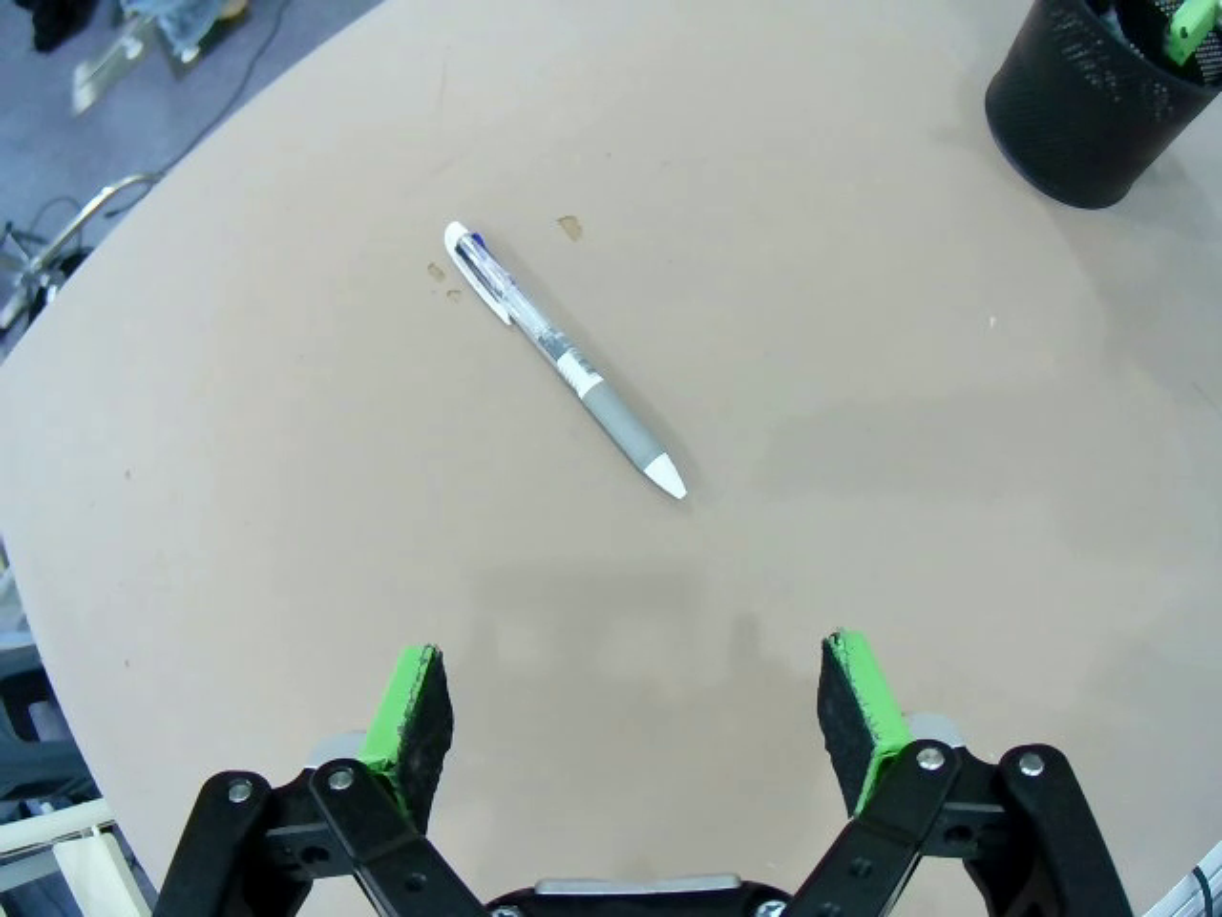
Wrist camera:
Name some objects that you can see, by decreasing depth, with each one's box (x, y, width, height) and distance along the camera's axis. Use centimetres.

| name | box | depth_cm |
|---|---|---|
| white and gray pen | [445, 222, 242, 277] | 25.6 |
| black mesh pen holder | [985, 0, 237, 208] | 17.8 |

